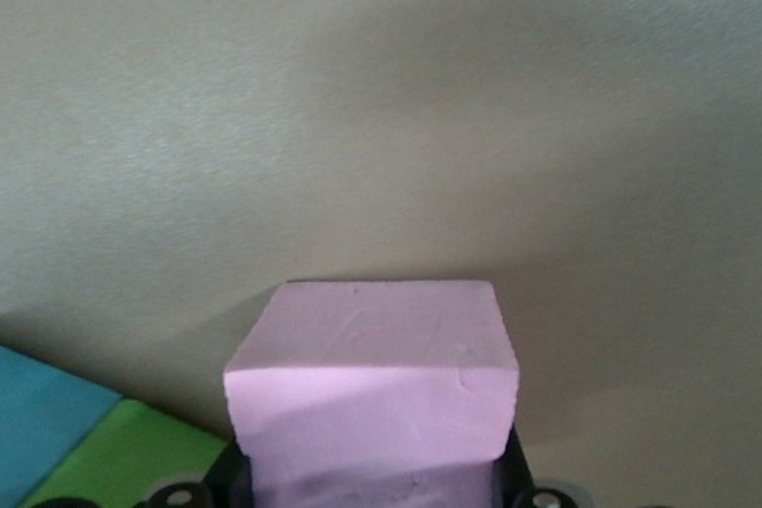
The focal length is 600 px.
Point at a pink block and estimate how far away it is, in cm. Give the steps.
Position in the image: (371, 392)
Opposite edges: (238, 439), (505, 439)
Span in pixels = 505 − 238 = 267 px
Physical span ≈ 5.8 cm
Depth = focal length × physical span / span in pixels = 600 × 5.8 / 267 = 13.0 cm
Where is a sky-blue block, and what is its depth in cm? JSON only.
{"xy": [3, 415], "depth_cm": 16.3}
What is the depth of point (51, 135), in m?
0.172
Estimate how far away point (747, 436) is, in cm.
19.7
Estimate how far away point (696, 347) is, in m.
0.189
